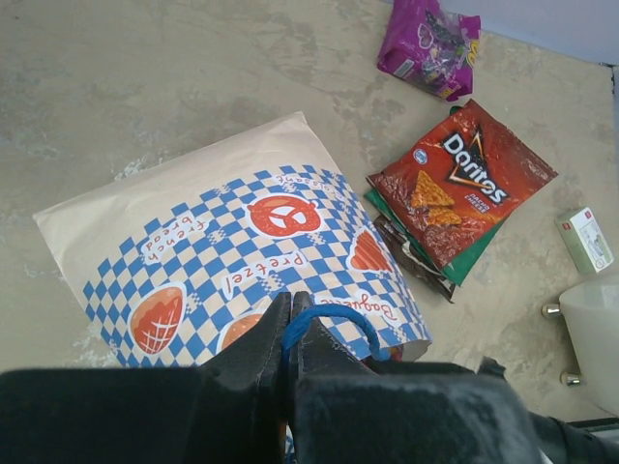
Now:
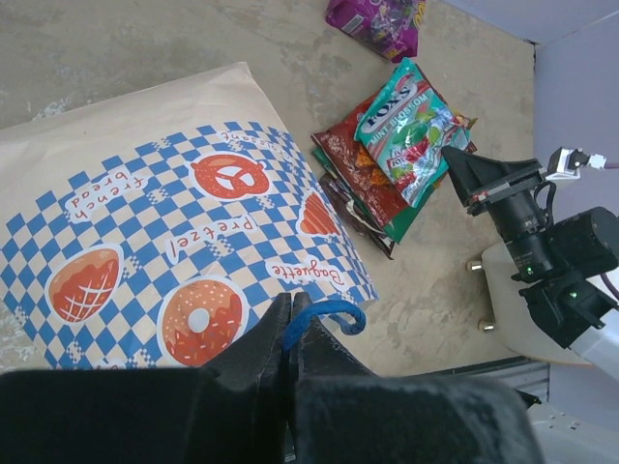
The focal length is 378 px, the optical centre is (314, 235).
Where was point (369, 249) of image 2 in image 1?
[428, 292]
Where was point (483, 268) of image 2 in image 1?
[561, 312]
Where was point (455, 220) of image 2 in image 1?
[525, 260]
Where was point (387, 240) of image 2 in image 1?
[447, 282]
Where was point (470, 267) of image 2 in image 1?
[546, 311]
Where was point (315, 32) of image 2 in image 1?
[367, 79]
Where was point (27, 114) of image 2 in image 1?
[110, 174]
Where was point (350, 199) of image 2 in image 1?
[406, 240]
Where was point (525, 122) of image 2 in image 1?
[605, 150]
